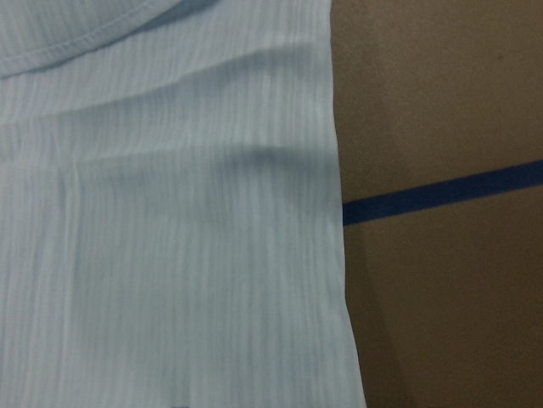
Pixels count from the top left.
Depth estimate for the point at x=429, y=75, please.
~174 mm
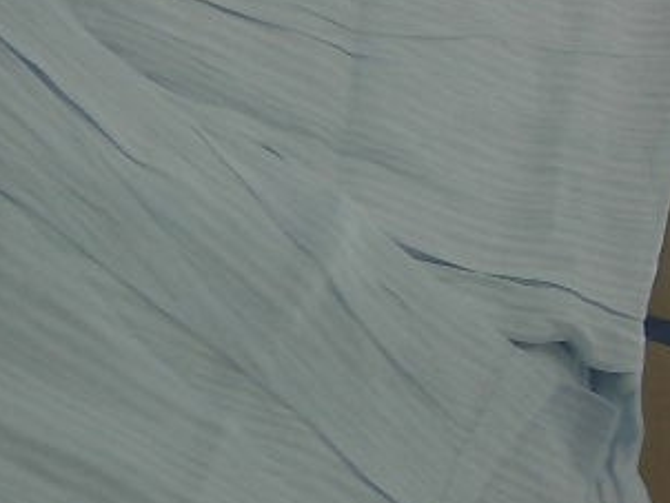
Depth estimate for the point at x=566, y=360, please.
~385 mm
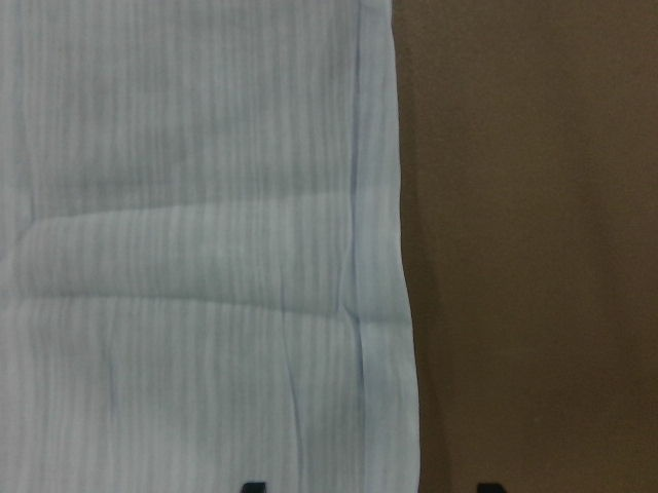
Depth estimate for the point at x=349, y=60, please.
~166 mm
